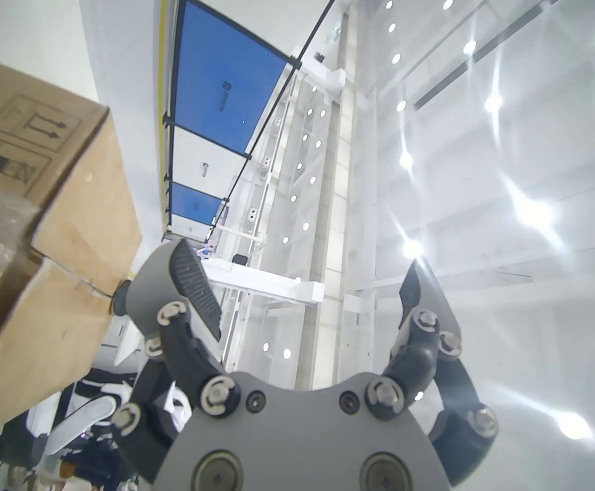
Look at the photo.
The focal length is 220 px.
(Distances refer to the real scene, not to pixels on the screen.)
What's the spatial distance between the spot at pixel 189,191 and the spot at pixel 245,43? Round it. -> Roughly 298 cm.
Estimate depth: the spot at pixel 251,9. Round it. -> Roughly 164 cm.
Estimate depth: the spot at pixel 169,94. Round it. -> Roughly 242 cm.
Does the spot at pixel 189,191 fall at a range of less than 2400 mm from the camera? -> No.
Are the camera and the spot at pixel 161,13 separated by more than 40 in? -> Yes.
